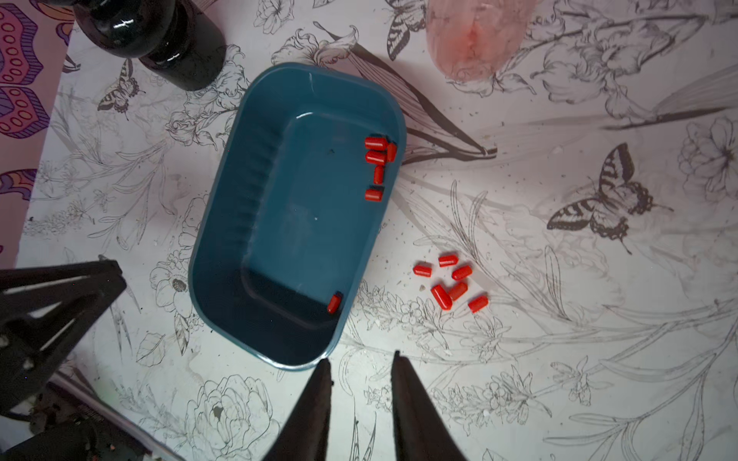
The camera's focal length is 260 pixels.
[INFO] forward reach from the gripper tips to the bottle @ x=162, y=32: 25.5 centimeters
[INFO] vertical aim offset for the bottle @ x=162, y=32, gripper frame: 13.4 centimeters up
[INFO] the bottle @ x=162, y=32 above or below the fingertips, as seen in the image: above
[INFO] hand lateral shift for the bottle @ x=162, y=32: 20.7 centimeters left
